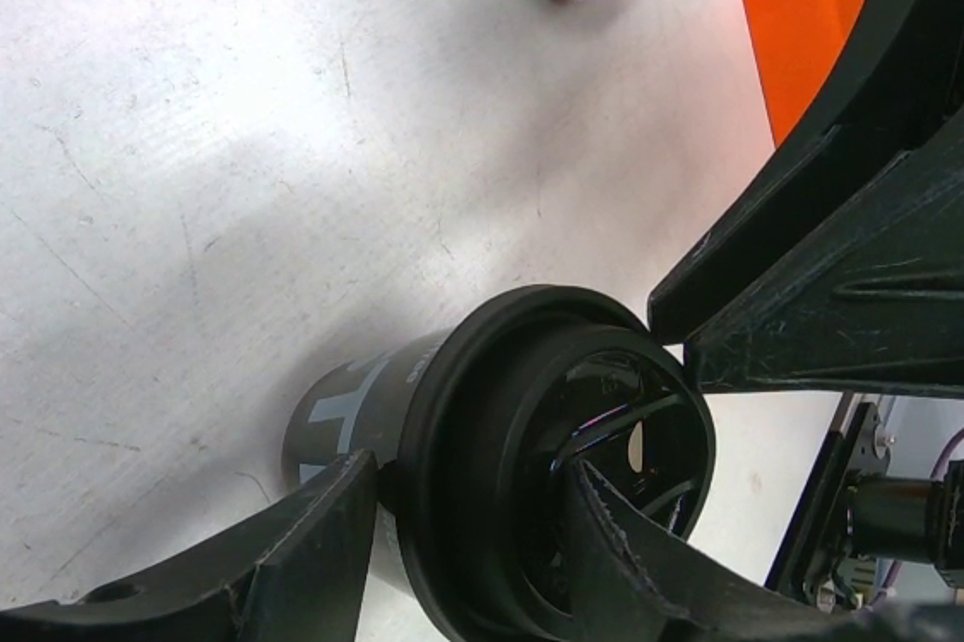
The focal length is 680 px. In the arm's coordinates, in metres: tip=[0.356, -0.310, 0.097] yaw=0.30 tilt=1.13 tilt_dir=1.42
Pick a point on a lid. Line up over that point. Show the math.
Lid: pixel (509, 439)
Going straight down, the gripper lands at: (465, 472)
Gap right in the picture: about -0.006 m (as if seen from straight overhead; perspective puts the point's pixel right of the landing spot)
Gap up in the picture: about 0.007 m
Picture right, in the arm's axes = (cos(yaw), sin(yaw)) = (cos(0.30), sin(0.30)) = (0.955, 0.296)
Picture up, in the arm's axes = (-sin(yaw), cos(yaw)) = (-0.296, 0.955)
Move = gap right * picture right + gap up * picture up = -0.006 * (0.955, 0.296) + 0.007 * (-0.296, 0.955) = (-0.008, 0.005) m
Goal = tip + move = (0.356, -0.310) + (-0.008, 0.005) = (0.348, -0.305) m
Distance to move = sqrt((-0.008)^2 + 0.005^2) = 0.009 m
Lined up before the move (within 0.02 m)? 0.009 < 0.02, so yes
